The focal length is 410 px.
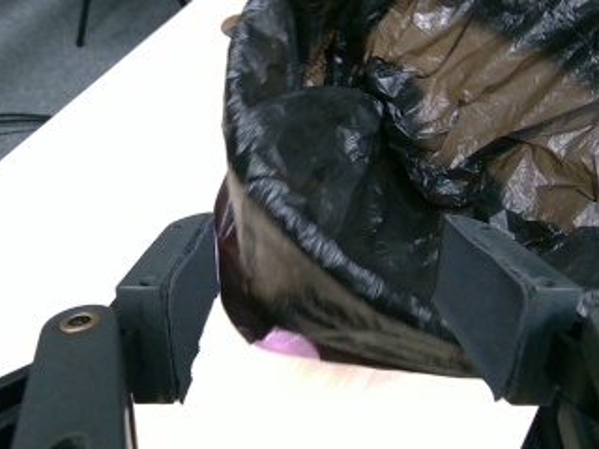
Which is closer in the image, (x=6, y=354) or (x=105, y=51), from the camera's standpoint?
(x=6, y=354)

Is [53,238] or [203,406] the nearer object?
[203,406]

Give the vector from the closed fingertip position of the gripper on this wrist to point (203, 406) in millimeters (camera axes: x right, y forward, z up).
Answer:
(-94, 245, -156)

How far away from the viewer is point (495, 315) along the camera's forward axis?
0.264ft

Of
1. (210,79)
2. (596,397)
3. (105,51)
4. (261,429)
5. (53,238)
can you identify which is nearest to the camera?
(596,397)

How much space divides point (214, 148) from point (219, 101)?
0.07 metres

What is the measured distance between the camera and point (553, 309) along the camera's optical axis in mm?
71

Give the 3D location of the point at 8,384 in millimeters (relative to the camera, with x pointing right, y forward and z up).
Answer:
(-45, 61, -25)

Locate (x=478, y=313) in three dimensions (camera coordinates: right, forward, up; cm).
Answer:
(3.8, 8.7, -1.9)

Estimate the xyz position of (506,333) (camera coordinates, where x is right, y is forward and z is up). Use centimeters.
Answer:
(3.9, 7.7, -2.1)

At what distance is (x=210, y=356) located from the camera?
374 mm

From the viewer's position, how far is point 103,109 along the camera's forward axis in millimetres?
491

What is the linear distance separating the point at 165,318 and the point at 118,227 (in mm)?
393

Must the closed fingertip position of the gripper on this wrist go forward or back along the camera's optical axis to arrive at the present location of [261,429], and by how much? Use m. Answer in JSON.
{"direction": "forward", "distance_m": 0.239}

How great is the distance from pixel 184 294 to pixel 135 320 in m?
0.01

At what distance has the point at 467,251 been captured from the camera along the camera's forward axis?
0.300ft

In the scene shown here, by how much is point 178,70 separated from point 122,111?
0.297 ft

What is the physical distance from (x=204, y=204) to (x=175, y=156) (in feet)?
0.24

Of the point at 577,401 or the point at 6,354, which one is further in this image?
the point at 6,354

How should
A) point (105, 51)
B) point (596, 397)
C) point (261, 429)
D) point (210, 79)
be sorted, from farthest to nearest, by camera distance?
point (105, 51) → point (210, 79) → point (261, 429) → point (596, 397)

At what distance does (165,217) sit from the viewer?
1.411 ft

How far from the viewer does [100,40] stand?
140.6 cm

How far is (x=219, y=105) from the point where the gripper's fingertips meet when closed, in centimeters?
42.4

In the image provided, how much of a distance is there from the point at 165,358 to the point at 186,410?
32.6 cm

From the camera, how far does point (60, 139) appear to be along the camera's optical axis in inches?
18.58

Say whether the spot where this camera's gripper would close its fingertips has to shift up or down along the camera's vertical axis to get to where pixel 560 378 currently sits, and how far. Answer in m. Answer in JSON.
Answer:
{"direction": "down", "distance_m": 0.020}

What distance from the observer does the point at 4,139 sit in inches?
48.47
